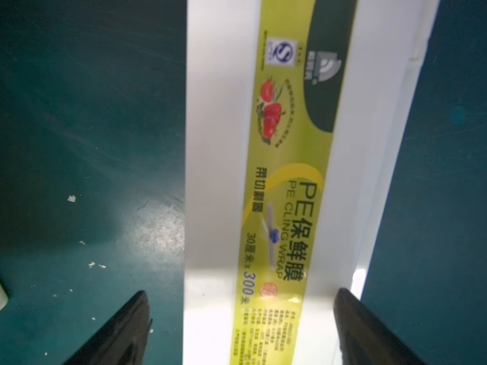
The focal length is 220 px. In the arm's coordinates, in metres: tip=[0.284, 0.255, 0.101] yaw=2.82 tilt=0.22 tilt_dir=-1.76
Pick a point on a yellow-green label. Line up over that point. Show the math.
Yellow-green label: at (304, 34)
Going straight down, the gripper lands at: (237, 301)
Gap right in the image: about 0.022 m
Gap up in the image: about 0.100 m
Image right, in the arm's axes = (cos(yaw), sin(yaw)) = (cos(2.82), sin(2.82)) = (-0.949, 0.316)
Image up, in the arm's axes = (-sin(yaw), cos(yaw)) = (-0.316, -0.949)
Move = gap right * image right + gap up * image up = 0.022 * (-0.949, 0.316) + 0.100 * (-0.316, -0.949) = (-0.052, -0.088) m
New position = tip + move = (0.284, 0.255) + (-0.052, -0.088) = (0.232, 0.167) m
Distance to move = sqrt((-0.052)^2 + (-0.088)^2) = 0.102 m
Lined up before the move (within 0.02 m)? 0.102 >= 0.02, so no
